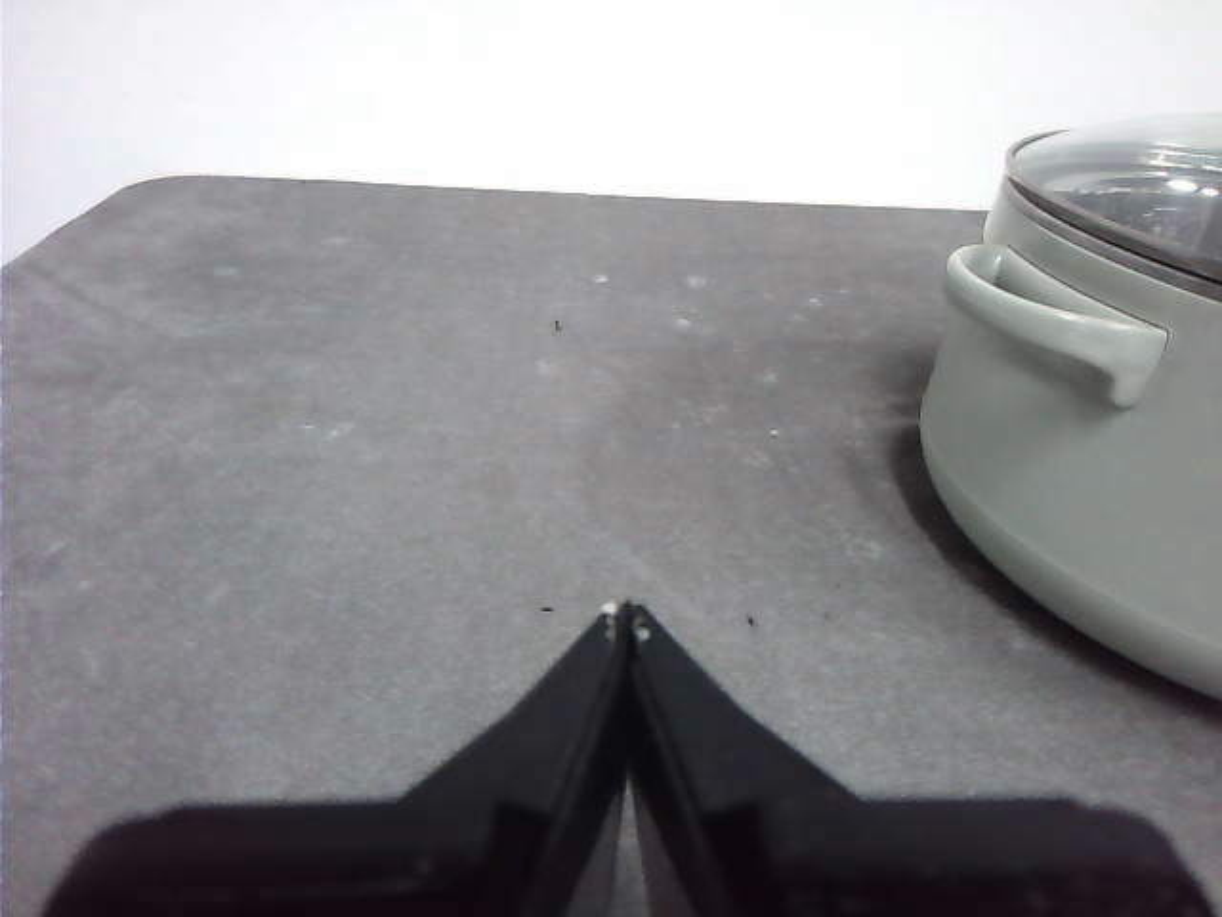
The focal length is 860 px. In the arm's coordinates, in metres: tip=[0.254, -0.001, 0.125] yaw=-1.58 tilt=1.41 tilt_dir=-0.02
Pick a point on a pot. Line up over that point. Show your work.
Pot: pixel (1089, 440)
Where the gripper would land: below the picture
Gap right in the picture ~ 0.149 m
Gap up in the picture ~ 0.137 m
Picture right, in the arm's axes = (cos(yaw), sin(yaw)) = (cos(-1.58), sin(-1.58)) = (-0.009, -1.000)
Picture up, in the arm's axes = (-sin(yaw), cos(yaw)) = (1.000, -0.009)
Move = gap right * picture right + gap up * picture up = 0.149 * (-0.009, -1.000) + 0.137 * (1.000, -0.009) = (0.136, -0.150) m
Target = tip + move = (0.254, -0.001) + (0.136, -0.150) = (0.390, -0.151) m
Length of the move = sqrt(0.136**2 + (-0.150)**2) = 0.202 m
Lined up to begin with (within 0.02 m)? 0.202 >= 0.02, so no
